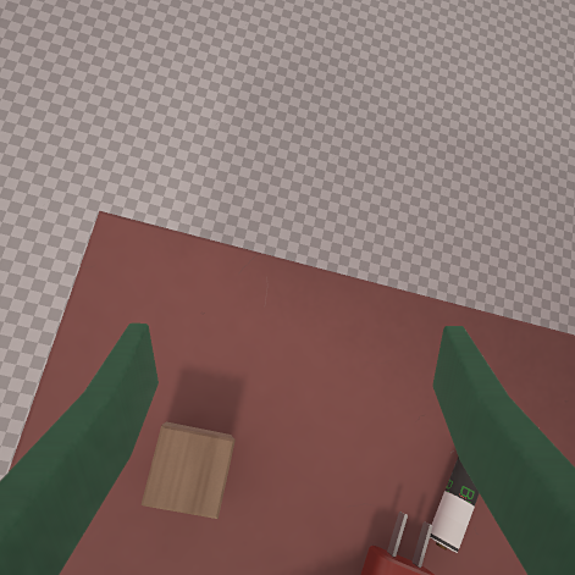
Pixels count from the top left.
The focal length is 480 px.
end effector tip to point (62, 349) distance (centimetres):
14
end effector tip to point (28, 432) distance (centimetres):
15
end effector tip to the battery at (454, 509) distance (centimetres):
15
